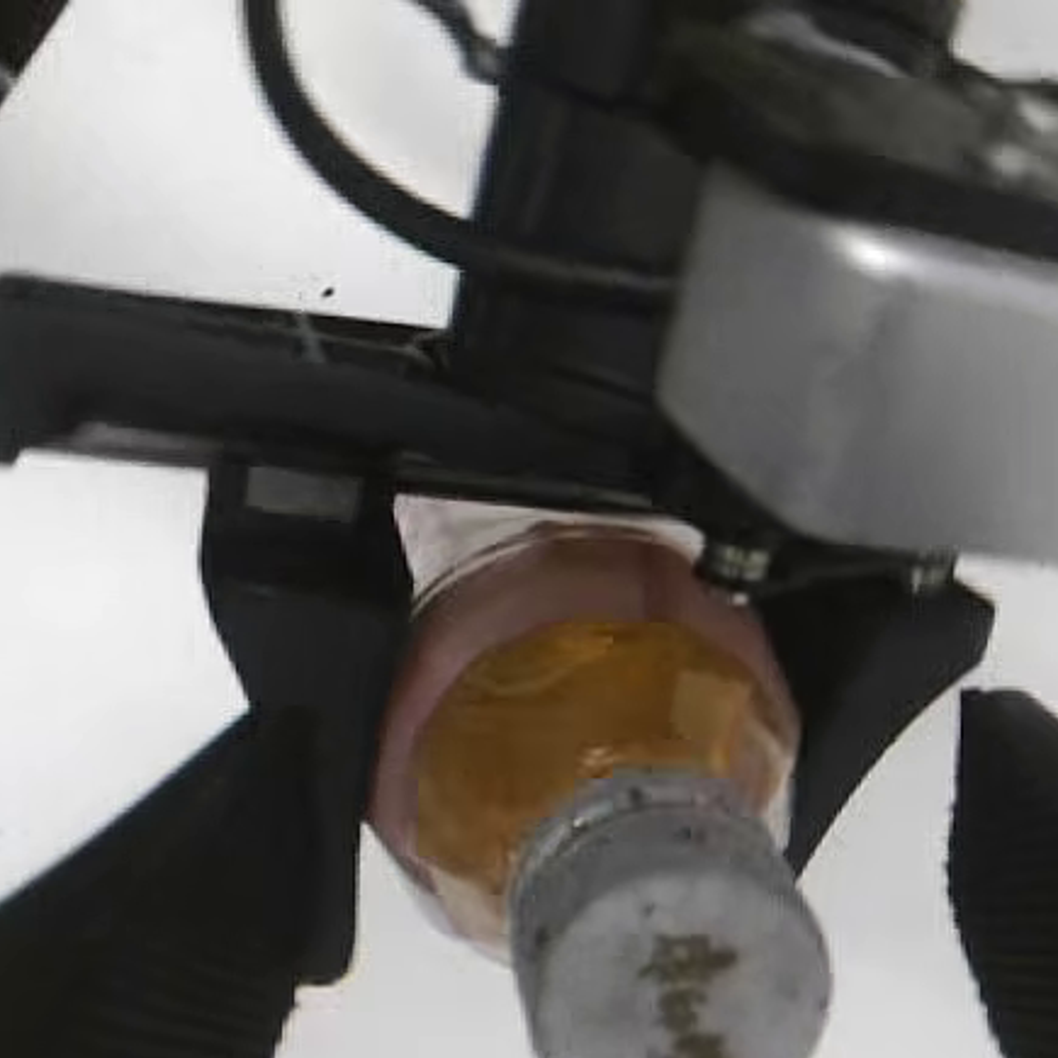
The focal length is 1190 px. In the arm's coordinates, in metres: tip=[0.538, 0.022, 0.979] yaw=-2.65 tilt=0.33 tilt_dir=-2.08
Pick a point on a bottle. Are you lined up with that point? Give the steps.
Bottle: pixel (580, 706)
Spot straight below the gripper: (646, 790)
Offset right in the picture ≈ -0.001 m
Offset up in the picture ≈ 0.000 m
Picture right, in the arm's axes = (cos(yaw), sin(yaw)) = (cos(-2.65), sin(-2.65)) = (-0.882, -0.472)
Picture up, in the arm's axes = (-sin(yaw), cos(yaw)) = (0.472, -0.882)
Move = offset right · picture right + offset up · picture up = -0.001 · (-0.882, -0.472) + 0.000 · (0.472, -0.882) = (0.001, 0.000) m
Goal = tip + move = (0.538, 0.022) + (0.001, 0.000) = (0.539, 0.022) m
Distance to move = √(0.001² + 0.000²) = 0.001 m
Lined up (within 0.02 m)? 0.001 < 0.02, so yes
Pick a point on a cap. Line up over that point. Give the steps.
Cap: pixel (672, 974)
Spot straight below the gripper: (646, 790)
Offset right in the picture ≈ -0.003 m
Offset up in the picture ≈ -0.011 m
Picture right, in the arm's axes = (cos(yaw), sin(yaw)) = (cos(-2.65), sin(-2.65)) = (-0.882, -0.472)
Picture up, in the arm's axes = (-sin(yaw), cos(yaw)) = (0.472, -0.882)
Move = offset right · picture right + offset up · picture up = -0.003 · (-0.882, -0.472) + (-0.011) · (0.472, -0.882) = (-0.003, 0.011) m
Goal = tip + move = (0.538, 0.022) + (-0.003, 0.011) = (0.535, 0.033) m
Distance to move = √((-0.003)² + 0.011²) = 0.011 m
Already lined up (within 0.02 m)? 0.011 < 0.02, so yes
